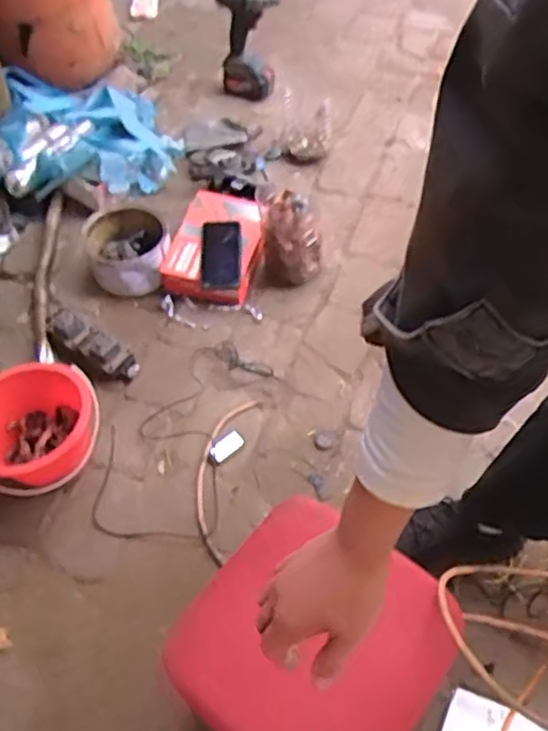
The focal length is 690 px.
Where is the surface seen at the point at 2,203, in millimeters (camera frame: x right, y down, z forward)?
(-480, -289, 1278)

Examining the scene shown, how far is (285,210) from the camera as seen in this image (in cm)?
118.1

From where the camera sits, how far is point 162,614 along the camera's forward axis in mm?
949

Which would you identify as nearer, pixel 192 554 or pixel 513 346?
pixel 513 346

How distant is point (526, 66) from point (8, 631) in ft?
3.04

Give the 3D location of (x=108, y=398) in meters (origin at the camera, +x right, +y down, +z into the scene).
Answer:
(-0.256, 0.051, 1.104)

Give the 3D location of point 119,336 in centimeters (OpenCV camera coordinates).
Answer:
(-25.2, -4.8, 116.6)

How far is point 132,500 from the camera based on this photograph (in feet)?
3.37

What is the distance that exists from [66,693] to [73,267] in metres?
0.71

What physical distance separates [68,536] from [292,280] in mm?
562

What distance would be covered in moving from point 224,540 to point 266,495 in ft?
0.29

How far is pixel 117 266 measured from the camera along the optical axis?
1.18 meters

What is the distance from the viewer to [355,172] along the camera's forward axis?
145.1 cm

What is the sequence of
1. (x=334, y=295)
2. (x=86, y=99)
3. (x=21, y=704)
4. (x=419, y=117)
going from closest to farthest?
1. (x=21, y=704)
2. (x=334, y=295)
3. (x=86, y=99)
4. (x=419, y=117)

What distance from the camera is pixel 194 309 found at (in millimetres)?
1202

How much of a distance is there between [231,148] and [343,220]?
287mm

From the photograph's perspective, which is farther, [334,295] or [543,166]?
[334,295]

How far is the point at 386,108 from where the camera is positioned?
60.90 inches

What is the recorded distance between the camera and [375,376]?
115.3 centimetres

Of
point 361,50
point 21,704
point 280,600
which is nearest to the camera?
point 280,600

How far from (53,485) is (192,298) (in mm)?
393

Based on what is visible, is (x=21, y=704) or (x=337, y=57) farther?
(x=337, y=57)

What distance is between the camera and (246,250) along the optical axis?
1.25m
